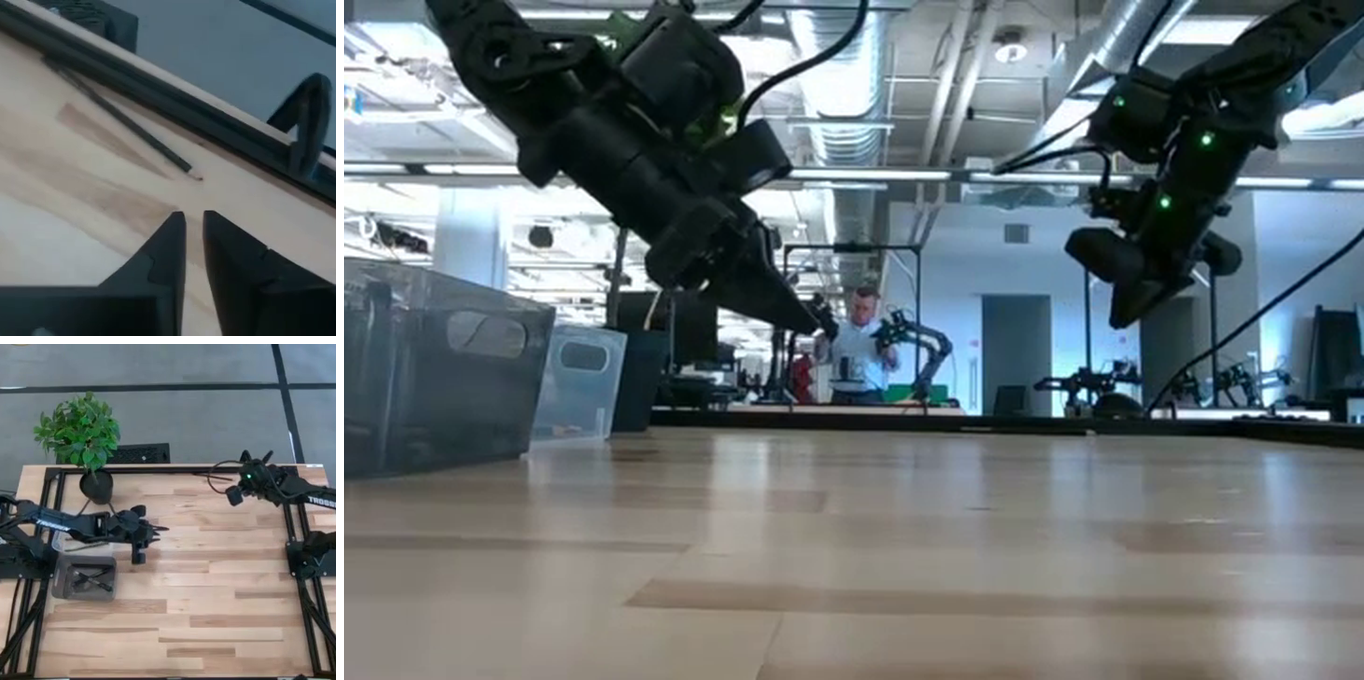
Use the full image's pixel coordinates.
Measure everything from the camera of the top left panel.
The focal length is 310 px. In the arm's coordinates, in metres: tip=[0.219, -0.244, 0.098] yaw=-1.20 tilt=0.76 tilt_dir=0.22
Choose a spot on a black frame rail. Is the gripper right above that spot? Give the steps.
Black frame rail: at (174, 93)
Going straight down, the gripper lands at: (153, 255)
Gap right in the picture ≈ 0.015 m
Gap up in the picture ≈ 0.132 m
Picture right, in the arm's axes = (cos(yaw), sin(yaw)) = (cos(-1.20), sin(-1.20)) = (0.362, -0.932)
Picture up, in the arm's axes = (-sin(yaw), cos(yaw)) = (0.932, 0.362)
Move = gap right × picture right + gap up × picture up = 0.015 × (0.362, -0.932) + 0.132 × (0.932, 0.362) = (0.128, 0.034) m
New position = tip + move = (0.219, -0.244) + (0.128, 0.034) = (0.347, -0.210) m
Distance to move = √(0.128² + 0.034²) = 0.132 m
Lined up (within 0.02 m)? 0.132 ≥ 0.02, so no
